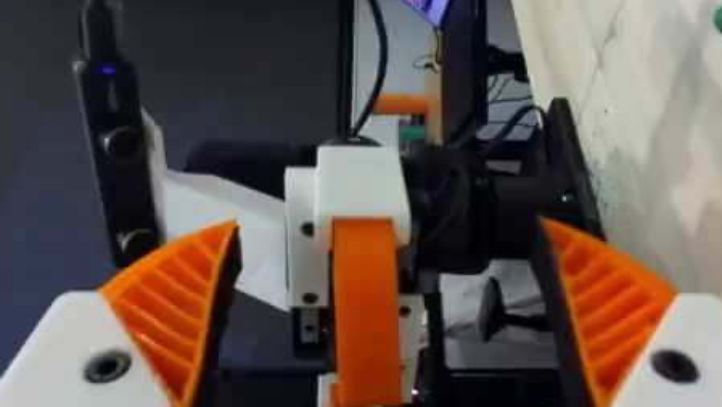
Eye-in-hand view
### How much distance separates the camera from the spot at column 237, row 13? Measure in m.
Estimated at 3.47 m.

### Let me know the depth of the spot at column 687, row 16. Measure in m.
The depth is 0.29 m.

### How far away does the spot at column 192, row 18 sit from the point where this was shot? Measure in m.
Close to 3.45 m.

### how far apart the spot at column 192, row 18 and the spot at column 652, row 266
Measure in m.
It comes to 3.50 m.

